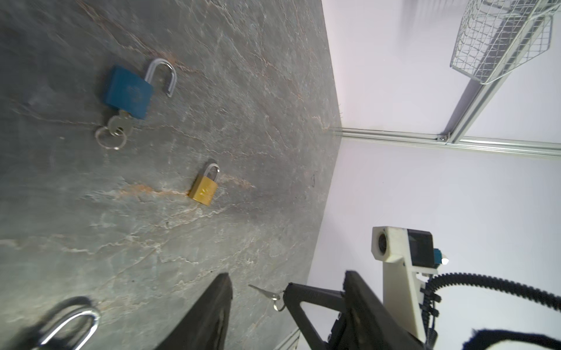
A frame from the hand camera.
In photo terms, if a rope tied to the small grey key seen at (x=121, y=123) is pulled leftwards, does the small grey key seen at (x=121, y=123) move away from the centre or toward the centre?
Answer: away from the centre
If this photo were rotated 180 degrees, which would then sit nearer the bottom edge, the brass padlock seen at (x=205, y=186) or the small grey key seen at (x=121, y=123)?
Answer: the small grey key
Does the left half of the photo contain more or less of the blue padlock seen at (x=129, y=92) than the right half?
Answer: more
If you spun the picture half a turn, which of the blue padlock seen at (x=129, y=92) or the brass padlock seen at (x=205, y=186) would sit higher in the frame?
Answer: the brass padlock
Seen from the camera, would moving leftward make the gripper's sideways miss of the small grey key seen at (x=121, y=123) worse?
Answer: no
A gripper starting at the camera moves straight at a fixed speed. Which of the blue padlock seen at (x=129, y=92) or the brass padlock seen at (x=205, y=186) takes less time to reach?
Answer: the blue padlock
